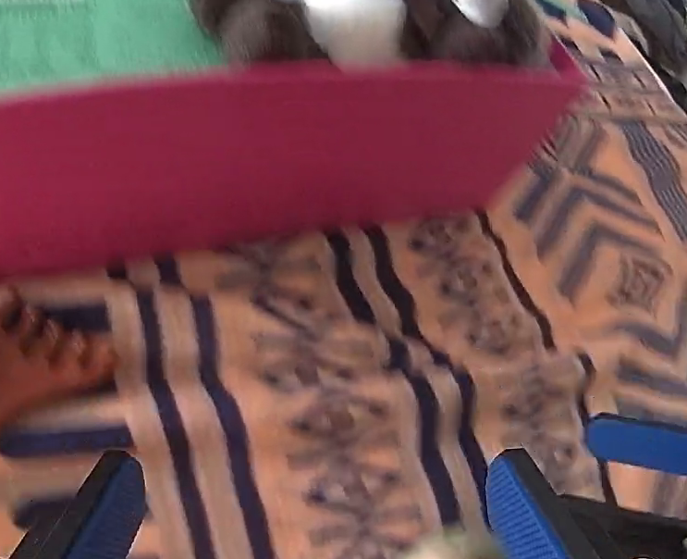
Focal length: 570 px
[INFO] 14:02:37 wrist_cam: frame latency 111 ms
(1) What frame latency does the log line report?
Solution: The log line reports a frame latency of 111 ms.
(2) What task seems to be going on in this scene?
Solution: It looks like items are being picked up from a patterned cloth and put into a bin.
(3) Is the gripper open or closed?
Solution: It is open.
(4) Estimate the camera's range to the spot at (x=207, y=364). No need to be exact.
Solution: Roughly 228 millimetres.
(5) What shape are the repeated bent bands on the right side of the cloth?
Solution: They are V-shaped, like chevrons.
